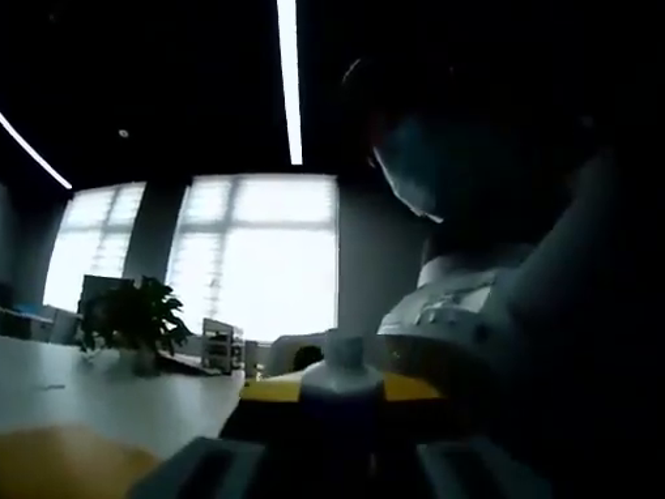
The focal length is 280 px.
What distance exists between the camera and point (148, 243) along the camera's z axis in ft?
8.788

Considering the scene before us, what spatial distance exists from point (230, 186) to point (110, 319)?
8.384 ft

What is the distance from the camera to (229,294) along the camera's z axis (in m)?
2.578

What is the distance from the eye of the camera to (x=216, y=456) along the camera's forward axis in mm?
50

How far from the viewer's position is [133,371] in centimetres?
70.8

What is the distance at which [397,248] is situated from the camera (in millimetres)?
2811

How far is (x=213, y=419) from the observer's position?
1.388ft

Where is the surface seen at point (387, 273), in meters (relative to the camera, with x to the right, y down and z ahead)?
(0.551, 0.241, 2.713)

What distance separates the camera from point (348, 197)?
9.957 feet

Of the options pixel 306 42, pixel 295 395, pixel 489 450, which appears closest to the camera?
pixel 489 450

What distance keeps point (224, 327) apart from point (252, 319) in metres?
1.248

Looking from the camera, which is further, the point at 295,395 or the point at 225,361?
the point at 225,361

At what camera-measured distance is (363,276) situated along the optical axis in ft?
8.864

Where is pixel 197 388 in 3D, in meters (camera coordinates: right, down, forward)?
(-0.416, 0.426, 0.694)

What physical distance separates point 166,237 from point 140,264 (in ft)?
1.499

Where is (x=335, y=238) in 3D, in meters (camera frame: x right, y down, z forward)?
(0.028, -0.115, 2.860)

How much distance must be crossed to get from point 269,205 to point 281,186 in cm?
28.7

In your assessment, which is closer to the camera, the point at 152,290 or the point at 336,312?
the point at 152,290

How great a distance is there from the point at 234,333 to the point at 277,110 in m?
2.249

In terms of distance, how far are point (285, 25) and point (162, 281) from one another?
2.642m

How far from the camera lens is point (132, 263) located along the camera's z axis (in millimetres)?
2576

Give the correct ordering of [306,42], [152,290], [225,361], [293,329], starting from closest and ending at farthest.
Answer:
[152,290] < [225,361] < [306,42] < [293,329]

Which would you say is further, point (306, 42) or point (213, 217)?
point (213, 217)
